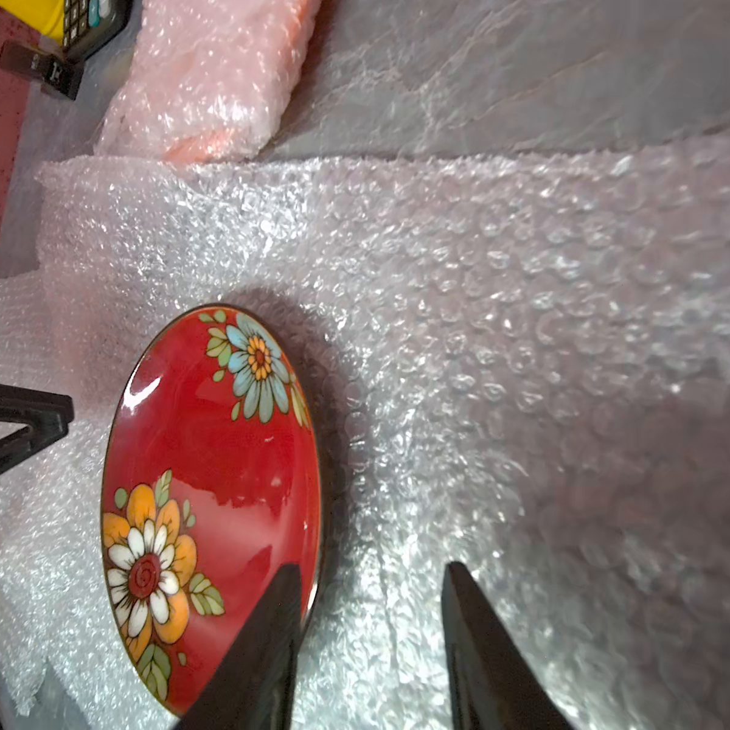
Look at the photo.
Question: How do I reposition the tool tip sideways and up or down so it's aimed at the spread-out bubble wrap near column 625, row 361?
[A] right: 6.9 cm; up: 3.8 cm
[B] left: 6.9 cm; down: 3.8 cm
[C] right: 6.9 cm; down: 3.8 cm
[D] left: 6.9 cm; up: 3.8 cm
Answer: A

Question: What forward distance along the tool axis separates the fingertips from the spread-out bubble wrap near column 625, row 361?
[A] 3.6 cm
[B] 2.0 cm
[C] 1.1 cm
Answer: A

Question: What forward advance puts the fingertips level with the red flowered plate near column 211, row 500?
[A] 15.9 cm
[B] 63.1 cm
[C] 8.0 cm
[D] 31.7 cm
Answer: C

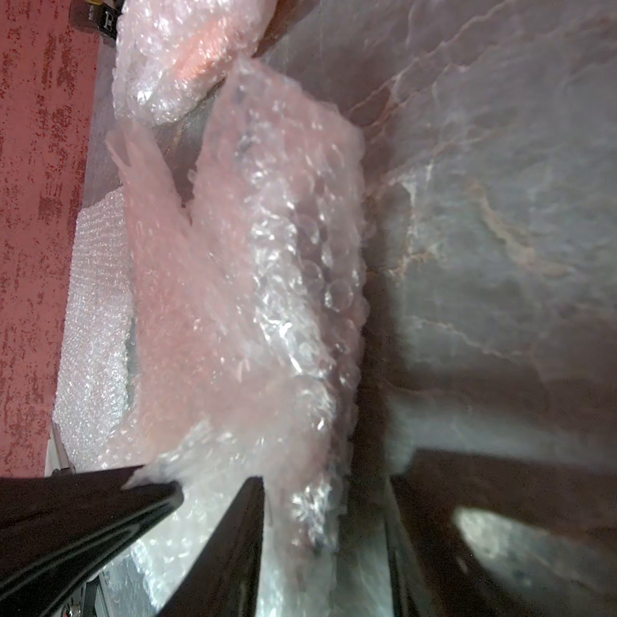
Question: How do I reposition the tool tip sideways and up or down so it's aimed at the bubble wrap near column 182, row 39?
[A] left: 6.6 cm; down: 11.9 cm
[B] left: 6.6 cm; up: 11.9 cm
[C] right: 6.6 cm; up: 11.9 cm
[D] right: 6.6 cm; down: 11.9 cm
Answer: B

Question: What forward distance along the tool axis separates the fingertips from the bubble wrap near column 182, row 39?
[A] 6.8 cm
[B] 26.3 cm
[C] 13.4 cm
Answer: C

